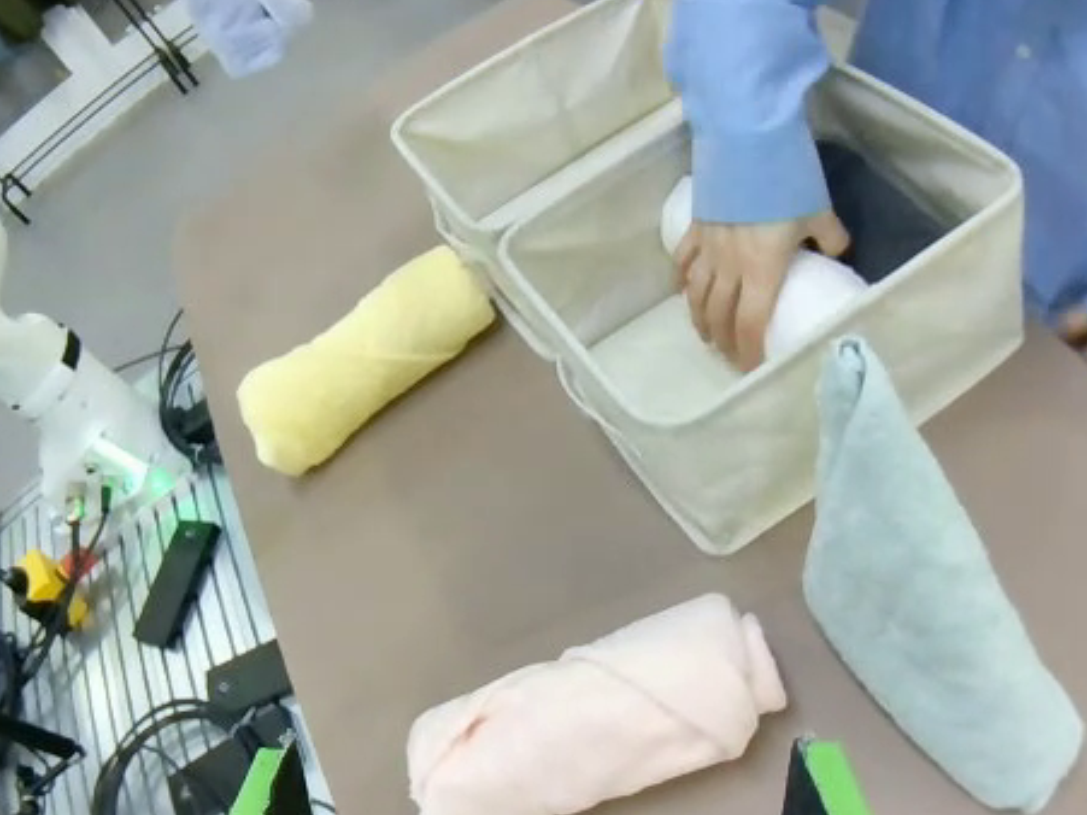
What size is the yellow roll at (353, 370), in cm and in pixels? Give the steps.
True span ≈ 21.5 cm
Edges: (254, 439), (476, 285)
Span in pixels = √((476 − 254)² + (439 − 285)²) = 270 px
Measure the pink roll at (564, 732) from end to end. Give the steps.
True span ≈ 21.4 cm
Edges: (409, 789), (772, 657)
Span in pixels = √((772 − 409)² + (789 − 657)²) = 386 px
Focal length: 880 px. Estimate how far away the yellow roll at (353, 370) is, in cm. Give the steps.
Distance from the camera = focal length × true span / span in pixels = 880 × 21.5 / 270 = 70.1 cm
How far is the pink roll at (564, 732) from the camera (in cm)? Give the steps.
Distance from the camera = focal length × true span / span in pixels = 880 × 21.4 / 386 = 48.8 cm
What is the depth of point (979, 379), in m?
0.532
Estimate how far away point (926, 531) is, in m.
0.361
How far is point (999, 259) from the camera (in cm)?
44.8
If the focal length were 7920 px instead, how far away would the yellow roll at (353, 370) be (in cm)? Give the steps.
Distance from the camera = focal length × true span / span in pixels = 7920 × 21.5 / 270 = 630.7 cm
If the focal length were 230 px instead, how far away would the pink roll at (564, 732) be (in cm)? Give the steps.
Distance from the camera = focal length × true span / span in pixels = 230 × 21.4 / 386 = 12.8 cm
